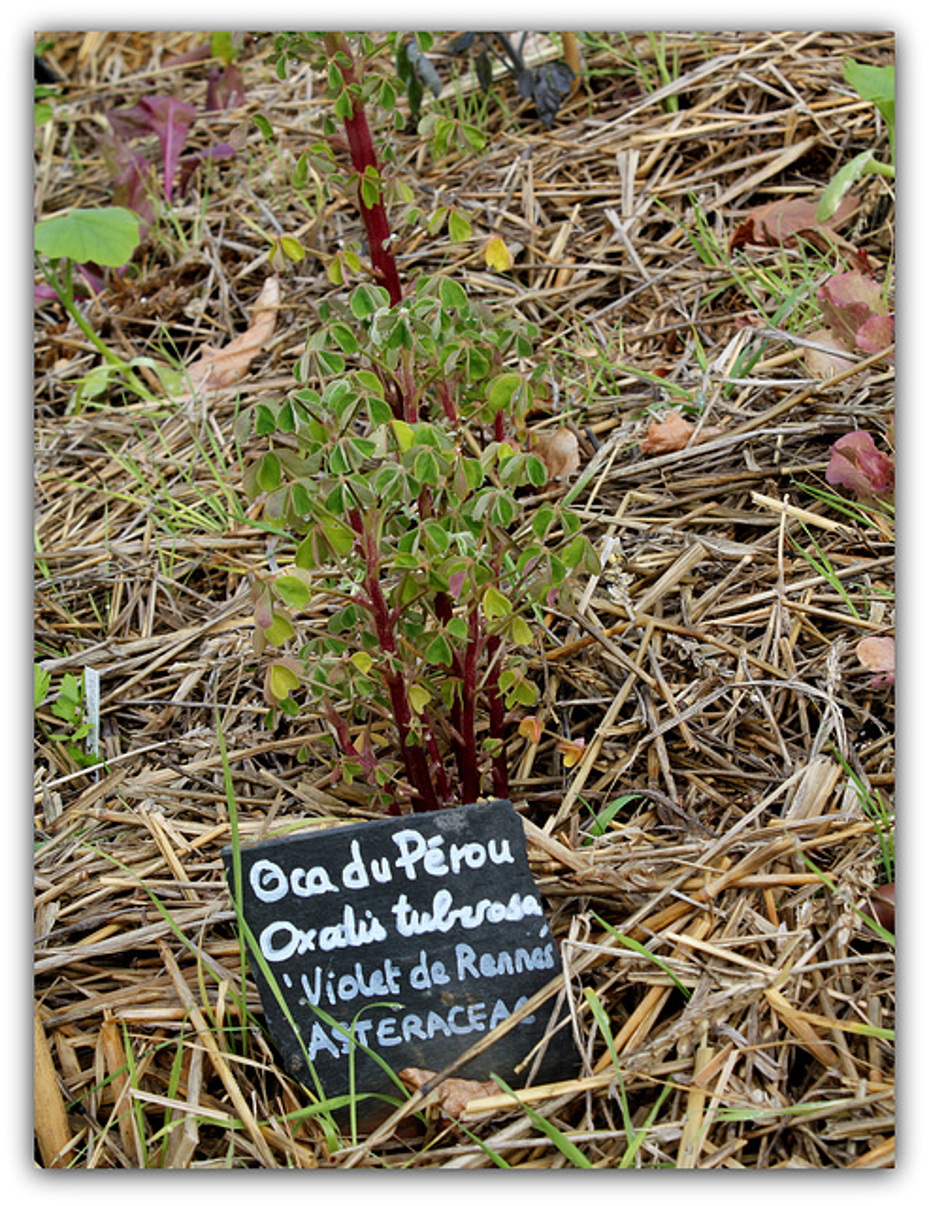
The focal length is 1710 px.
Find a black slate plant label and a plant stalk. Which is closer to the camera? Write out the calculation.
Black slate plant label: pixel (400, 948), depth: about 73.6 cm
Plant stalk: pixel (360, 166), depth: about 90.2 cm
Comparison: 73.6 < 90.2
Closer: black slate plant label
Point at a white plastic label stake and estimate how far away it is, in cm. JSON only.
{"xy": [93, 711], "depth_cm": 90.3}
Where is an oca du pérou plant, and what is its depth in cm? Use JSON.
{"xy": [409, 537], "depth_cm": 73.1}
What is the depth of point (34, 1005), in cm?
77.3
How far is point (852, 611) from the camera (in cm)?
86.4
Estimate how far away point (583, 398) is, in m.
1.044
